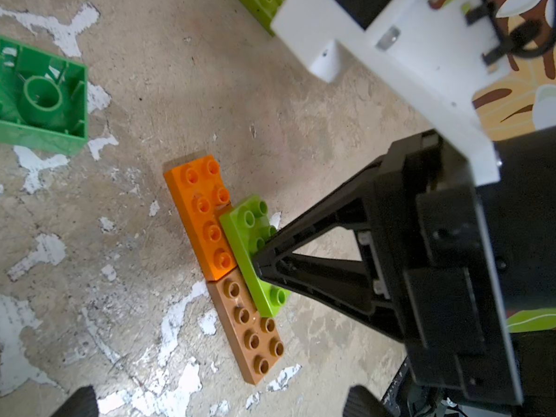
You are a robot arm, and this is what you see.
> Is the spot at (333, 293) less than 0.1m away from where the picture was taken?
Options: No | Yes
No
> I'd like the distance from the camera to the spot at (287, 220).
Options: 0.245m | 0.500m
0.245m
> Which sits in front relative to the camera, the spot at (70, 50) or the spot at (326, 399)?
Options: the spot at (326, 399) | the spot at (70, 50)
the spot at (70, 50)
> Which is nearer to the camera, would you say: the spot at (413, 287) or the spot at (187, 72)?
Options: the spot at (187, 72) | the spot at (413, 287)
the spot at (413, 287)
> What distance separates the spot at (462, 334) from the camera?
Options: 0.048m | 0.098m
0.098m
